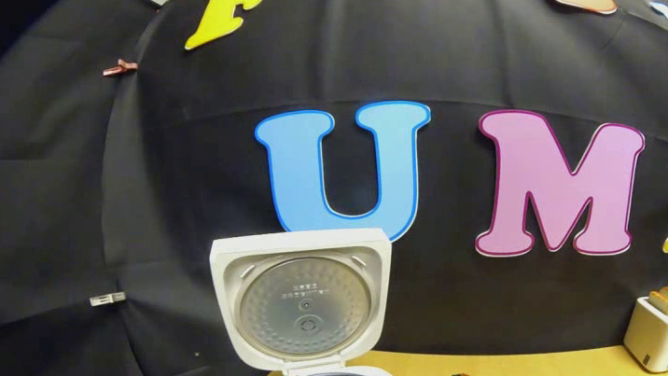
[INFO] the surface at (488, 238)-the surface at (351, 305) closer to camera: The surface at (351, 305).
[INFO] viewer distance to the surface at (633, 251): 356 millimeters.
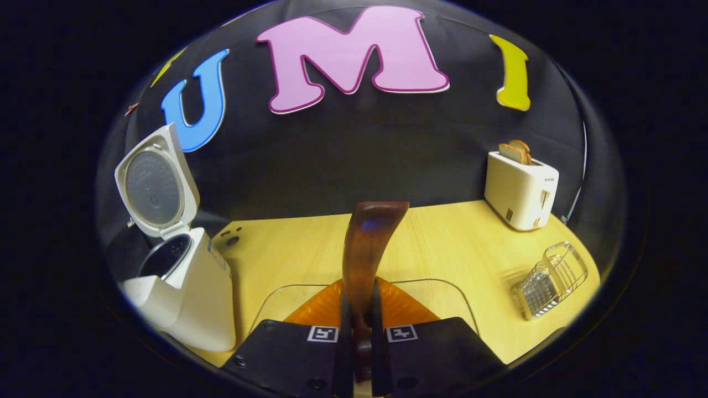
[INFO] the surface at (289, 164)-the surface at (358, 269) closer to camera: The surface at (358, 269).
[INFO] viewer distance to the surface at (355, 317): 90 millimeters.
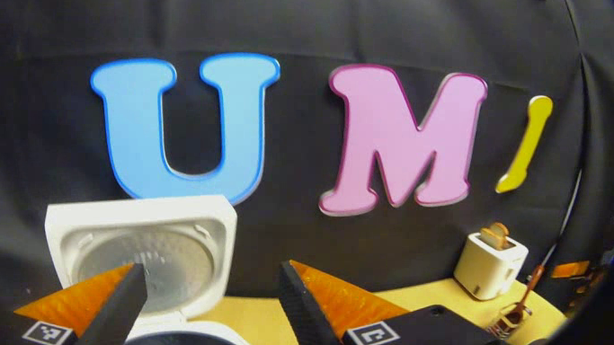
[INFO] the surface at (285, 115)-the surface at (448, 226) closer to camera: The surface at (285, 115).
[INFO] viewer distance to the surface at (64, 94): 367 millimeters.
